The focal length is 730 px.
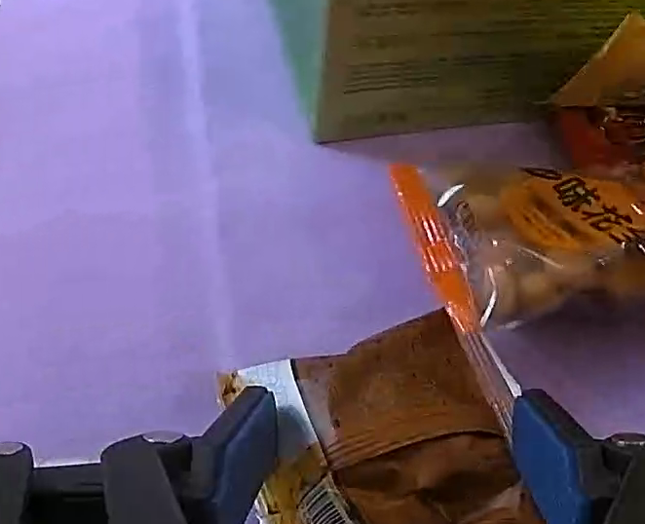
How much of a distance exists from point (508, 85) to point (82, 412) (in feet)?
0.54

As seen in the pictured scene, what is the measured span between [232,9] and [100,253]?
124 mm

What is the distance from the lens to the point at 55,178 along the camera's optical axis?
0.22m

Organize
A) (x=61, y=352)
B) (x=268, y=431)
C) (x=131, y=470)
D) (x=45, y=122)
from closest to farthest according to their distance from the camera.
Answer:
1. (x=131, y=470)
2. (x=268, y=431)
3. (x=61, y=352)
4. (x=45, y=122)

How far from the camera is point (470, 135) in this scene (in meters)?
0.24

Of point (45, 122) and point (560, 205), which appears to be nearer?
point (560, 205)

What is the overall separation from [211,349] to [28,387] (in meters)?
0.05

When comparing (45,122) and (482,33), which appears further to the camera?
(45,122)

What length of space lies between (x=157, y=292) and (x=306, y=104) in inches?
3.27

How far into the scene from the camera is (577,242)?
18.7 centimetres

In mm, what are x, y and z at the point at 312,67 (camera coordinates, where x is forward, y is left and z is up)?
(221, 4, 60)

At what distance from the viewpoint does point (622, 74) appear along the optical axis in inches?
8.38

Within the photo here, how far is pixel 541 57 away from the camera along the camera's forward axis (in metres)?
0.22

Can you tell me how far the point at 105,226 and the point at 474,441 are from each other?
0.414ft

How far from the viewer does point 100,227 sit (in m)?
0.21

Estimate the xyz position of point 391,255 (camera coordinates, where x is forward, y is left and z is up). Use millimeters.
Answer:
(210, -20, 2)

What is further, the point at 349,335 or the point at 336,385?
the point at 349,335

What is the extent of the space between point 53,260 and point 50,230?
11 mm

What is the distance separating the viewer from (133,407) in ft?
0.58

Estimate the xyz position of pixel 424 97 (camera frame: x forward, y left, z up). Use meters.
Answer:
(0.229, -0.032, 0.053)

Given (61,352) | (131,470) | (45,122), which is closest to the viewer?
(131,470)

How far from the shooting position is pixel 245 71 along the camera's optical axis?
0.25 metres

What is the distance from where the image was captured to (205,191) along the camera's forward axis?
0.22 m
